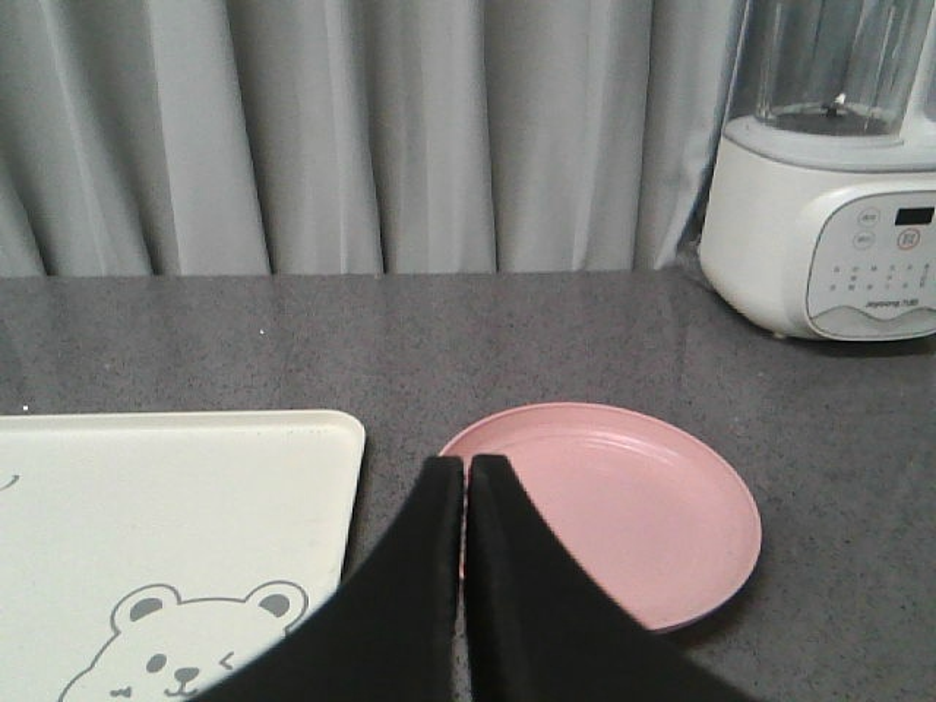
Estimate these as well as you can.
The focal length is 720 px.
Operator: Which vertical direction in the image is the bear drawing from the pink plate at 648,508? Answer up or down.
Robot: Down
Operator: Pretend the robot grabs the bear drawing and brings it to the pink plate at 648,508. Does the gripper carry it left or right in the frame?
Robot: Right
